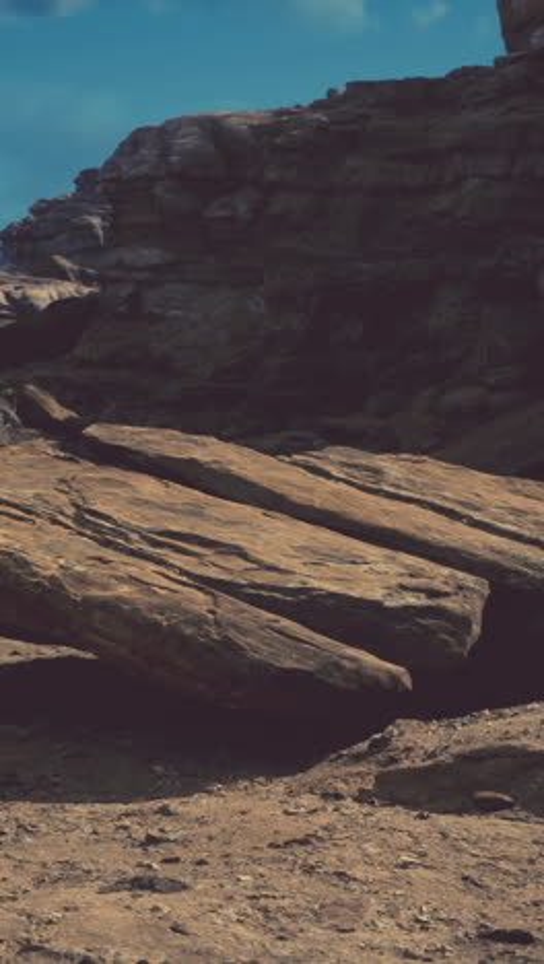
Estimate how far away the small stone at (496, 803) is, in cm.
822.7
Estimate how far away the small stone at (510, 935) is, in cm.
555.9
